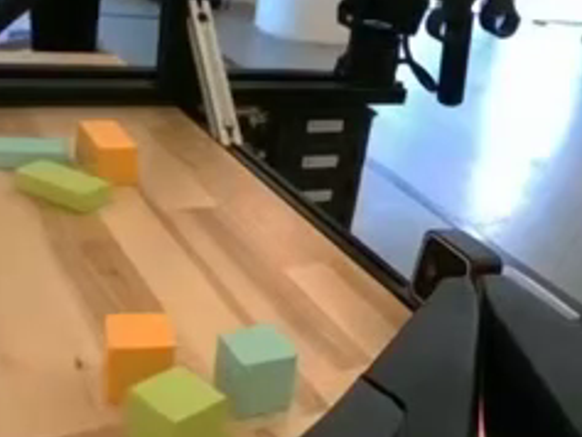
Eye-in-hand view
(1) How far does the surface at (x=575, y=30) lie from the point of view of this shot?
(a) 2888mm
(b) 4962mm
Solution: b
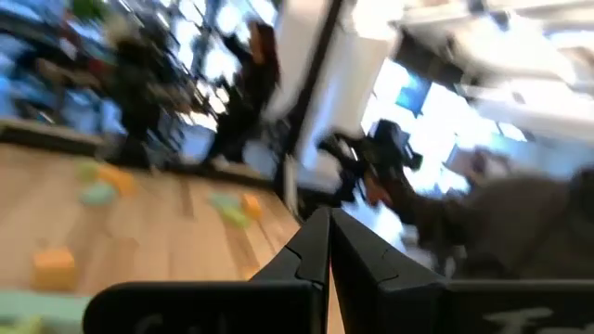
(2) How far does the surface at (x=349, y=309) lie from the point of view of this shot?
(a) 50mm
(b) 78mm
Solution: b
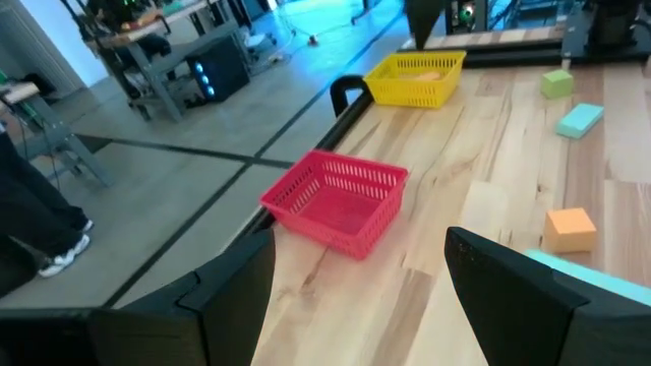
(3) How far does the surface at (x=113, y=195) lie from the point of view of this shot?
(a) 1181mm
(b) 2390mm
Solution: b
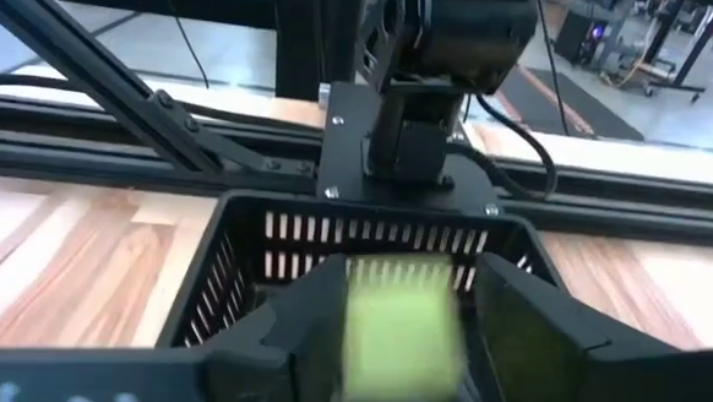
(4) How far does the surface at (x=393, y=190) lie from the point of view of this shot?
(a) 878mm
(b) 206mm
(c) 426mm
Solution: b
